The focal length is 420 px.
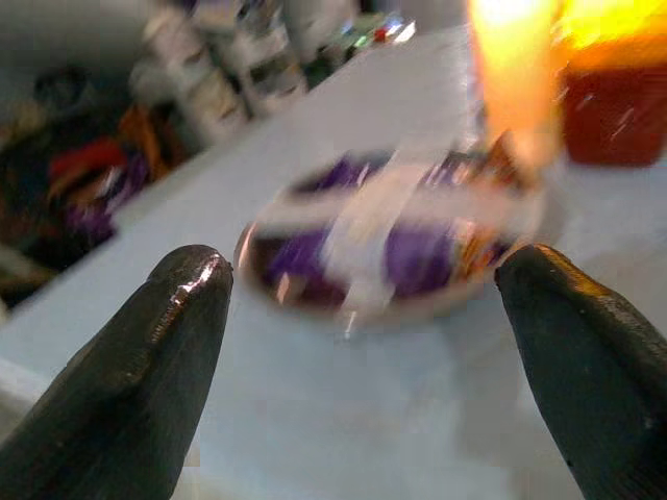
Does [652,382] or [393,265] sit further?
[393,265]

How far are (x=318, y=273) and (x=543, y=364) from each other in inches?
5.12

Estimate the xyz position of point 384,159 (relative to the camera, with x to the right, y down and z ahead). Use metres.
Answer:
(0.032, -0.055, 0.269)

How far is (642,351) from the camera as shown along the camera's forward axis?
6.2 centimetres

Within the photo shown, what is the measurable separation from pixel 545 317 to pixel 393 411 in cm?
10.4

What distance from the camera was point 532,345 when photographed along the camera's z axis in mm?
88

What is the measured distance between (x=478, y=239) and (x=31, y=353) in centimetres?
29.7

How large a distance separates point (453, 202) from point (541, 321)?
0.140 meters

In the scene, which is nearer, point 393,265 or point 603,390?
point 603,390

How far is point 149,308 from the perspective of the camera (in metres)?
0.070

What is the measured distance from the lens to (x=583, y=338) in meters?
0.071

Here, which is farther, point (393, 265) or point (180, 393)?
point (393, 265)

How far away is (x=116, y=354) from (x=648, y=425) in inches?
2.99

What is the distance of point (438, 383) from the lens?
0.566 ft

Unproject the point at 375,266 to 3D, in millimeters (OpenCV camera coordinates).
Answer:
(19, 9, 195)

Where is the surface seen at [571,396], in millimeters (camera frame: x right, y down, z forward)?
(42, 27, 75)

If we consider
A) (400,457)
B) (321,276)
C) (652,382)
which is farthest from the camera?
(321,276)

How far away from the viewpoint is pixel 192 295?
0.077 metres

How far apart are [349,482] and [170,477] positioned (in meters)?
0.102

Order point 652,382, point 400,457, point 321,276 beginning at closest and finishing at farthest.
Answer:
point 652,382 < point 400,457 < point 321,276

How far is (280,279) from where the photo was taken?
8.15 inches

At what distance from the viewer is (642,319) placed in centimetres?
6.9

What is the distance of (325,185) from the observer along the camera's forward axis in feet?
0.875
